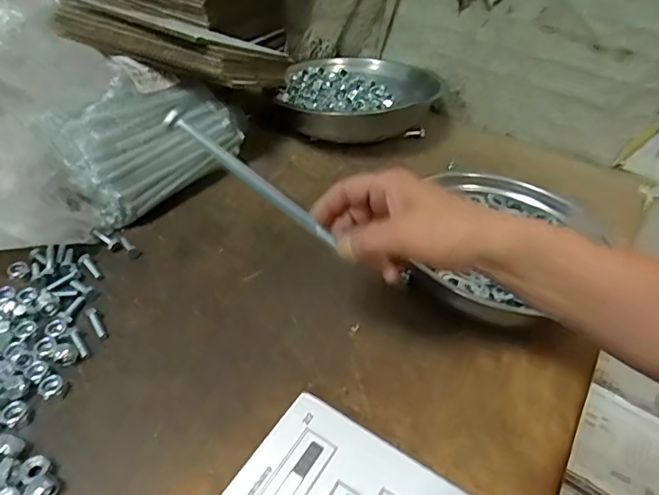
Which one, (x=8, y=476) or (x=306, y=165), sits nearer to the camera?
(x=8, y=476)

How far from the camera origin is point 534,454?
37.8 cm

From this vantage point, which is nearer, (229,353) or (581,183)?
(229,353)

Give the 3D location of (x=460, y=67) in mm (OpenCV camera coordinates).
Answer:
(206, -282, 770)

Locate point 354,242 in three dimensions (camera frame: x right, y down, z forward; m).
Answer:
(0.018, -0.004, 0.346)

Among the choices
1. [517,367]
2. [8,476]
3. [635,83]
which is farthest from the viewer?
[635,83]

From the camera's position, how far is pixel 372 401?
40.6cm

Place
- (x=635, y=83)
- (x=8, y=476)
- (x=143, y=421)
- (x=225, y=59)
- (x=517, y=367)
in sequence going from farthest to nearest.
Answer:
(x=635, y=83)
(x=225, y=59)
(x=517, y=367)
(x=143, y=421)
(x=8, y=476)

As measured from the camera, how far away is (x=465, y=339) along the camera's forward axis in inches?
17.85

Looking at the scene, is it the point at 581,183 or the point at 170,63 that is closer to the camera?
the point at 170,63

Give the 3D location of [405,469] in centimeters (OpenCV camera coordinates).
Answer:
(5.5, 15.8, 35.1)

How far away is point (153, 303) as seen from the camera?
46.9 centimetres

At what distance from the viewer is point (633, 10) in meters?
0.60

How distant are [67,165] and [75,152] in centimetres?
1.6

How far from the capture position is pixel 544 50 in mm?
684

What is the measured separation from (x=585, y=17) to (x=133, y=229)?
23.92 inches

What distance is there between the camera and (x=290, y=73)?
0.79 meters

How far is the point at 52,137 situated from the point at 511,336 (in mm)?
500

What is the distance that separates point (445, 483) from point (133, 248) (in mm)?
368

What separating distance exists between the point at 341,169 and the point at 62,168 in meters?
0.33

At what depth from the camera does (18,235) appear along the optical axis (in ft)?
1.49

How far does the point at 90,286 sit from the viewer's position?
46.5 cm

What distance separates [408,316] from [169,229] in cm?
28.2
